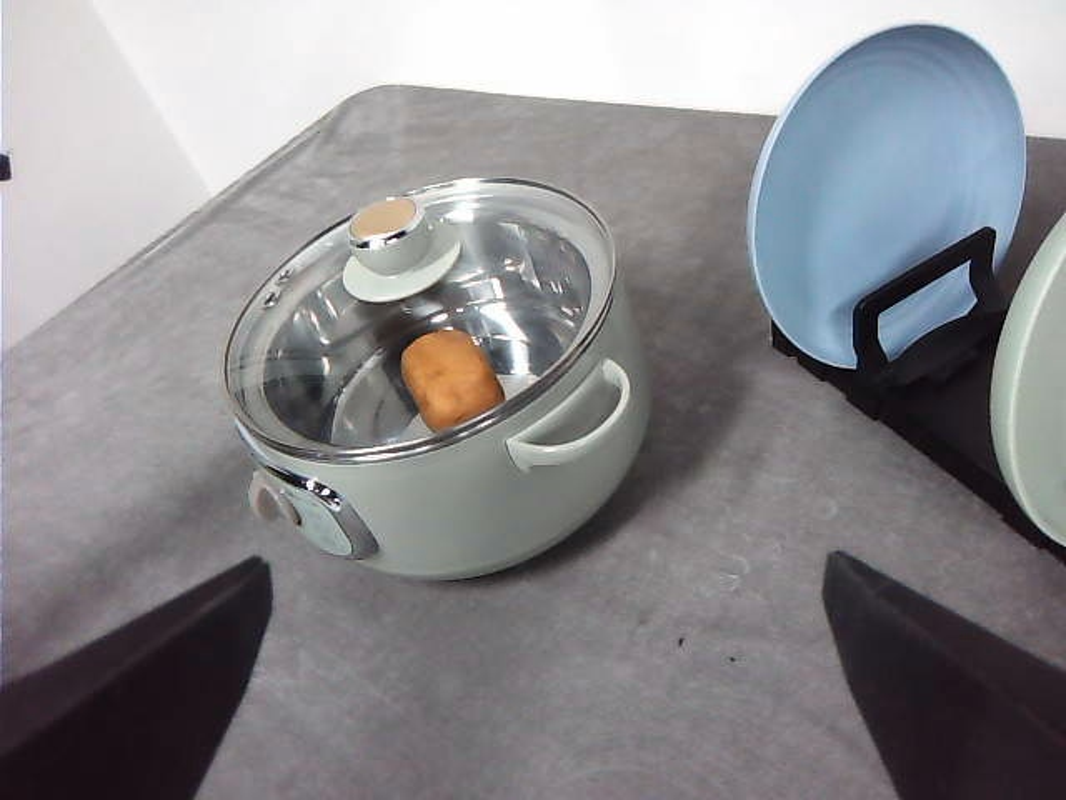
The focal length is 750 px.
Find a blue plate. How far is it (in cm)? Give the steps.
Pixel: (893, 157)
Opposite edges: (754, 274), (1013, 93)
Span in pixels = sqrt((1013 - 754)^2 + (274 - 93)^2) = 316 px
True span ≈ 19.3 cm
Depth = focal length * true span / span in pixels = 750 * 19.3 / 316 = 45.8 cm
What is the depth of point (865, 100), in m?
0.437
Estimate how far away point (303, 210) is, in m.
0.846
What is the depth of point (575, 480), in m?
0.407
